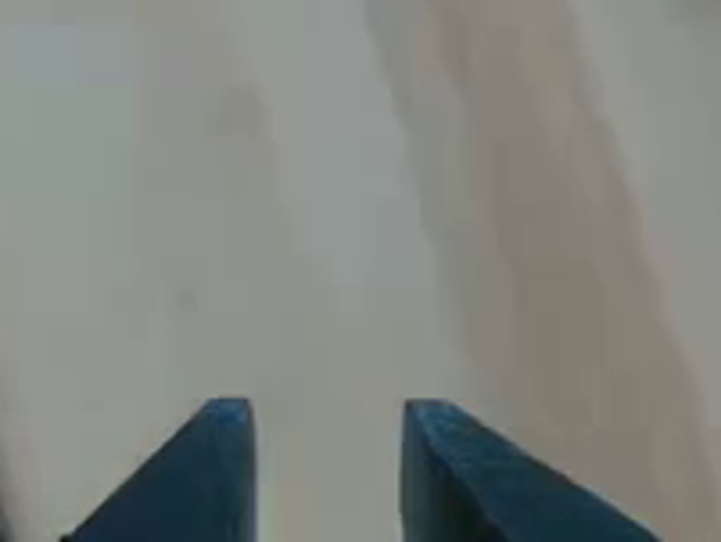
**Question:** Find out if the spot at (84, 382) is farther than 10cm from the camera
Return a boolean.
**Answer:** True

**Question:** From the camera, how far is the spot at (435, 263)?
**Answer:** Roughly 15.9cm.

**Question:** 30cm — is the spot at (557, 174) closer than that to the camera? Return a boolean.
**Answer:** True

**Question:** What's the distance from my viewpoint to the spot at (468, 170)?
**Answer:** Roughly 15.9cm.

